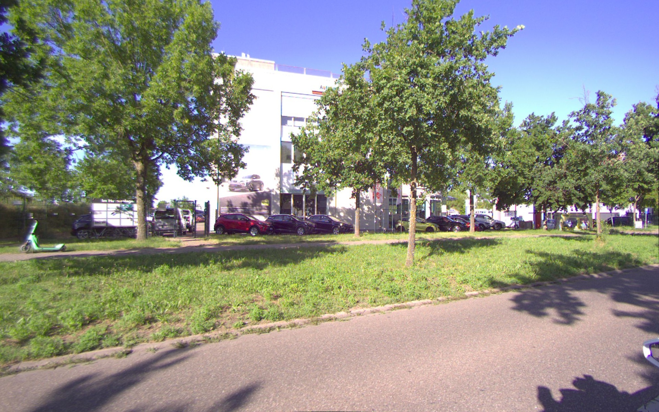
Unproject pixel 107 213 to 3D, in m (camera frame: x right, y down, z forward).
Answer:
(-11.54, 0.23, 17.34)

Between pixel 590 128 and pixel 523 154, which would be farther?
pixel 523 154

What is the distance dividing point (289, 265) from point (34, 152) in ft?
46.3

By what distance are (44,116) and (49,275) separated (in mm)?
6977

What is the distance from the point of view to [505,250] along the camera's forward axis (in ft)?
43.2

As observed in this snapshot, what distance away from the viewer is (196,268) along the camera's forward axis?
8.56 meters

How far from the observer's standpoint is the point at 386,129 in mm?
8580

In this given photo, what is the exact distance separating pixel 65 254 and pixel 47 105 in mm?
5227

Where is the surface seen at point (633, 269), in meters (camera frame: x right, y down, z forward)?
(8.98, 1.75, 10.06)

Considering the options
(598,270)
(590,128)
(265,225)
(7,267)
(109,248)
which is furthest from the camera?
(265,225)

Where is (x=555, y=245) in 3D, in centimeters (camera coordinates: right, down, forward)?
(982, 155, 1482)

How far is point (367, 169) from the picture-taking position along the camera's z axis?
21.0m

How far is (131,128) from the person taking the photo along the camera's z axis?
1376 centimetres

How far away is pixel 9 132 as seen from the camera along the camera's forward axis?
1239cm

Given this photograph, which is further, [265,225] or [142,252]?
[265,225]

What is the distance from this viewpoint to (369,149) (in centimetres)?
1899

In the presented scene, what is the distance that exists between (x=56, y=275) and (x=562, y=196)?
42556mm

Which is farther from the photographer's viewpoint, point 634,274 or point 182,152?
point 182,152

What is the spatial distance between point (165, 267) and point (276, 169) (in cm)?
2091

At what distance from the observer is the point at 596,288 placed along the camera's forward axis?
23.8 feet

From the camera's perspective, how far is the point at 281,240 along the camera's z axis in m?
16.8

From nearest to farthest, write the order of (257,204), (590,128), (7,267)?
1. (7,267)
2. (590,128)
3. (257,204)

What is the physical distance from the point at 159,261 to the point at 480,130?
10527 mm
